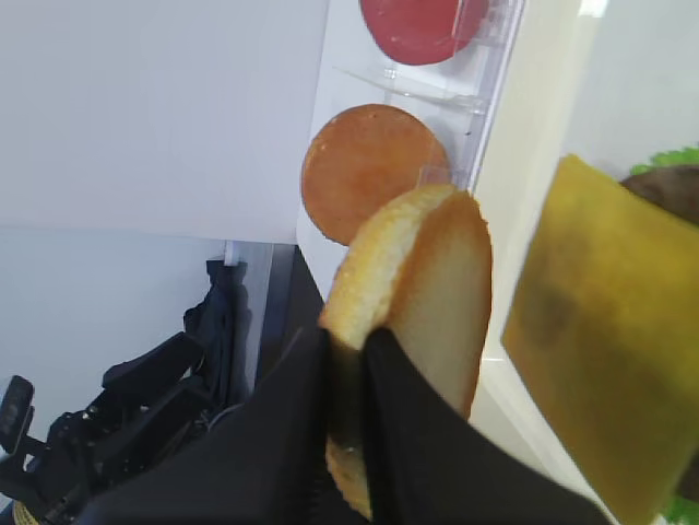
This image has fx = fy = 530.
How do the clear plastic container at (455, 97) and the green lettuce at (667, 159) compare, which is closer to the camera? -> green lettuce
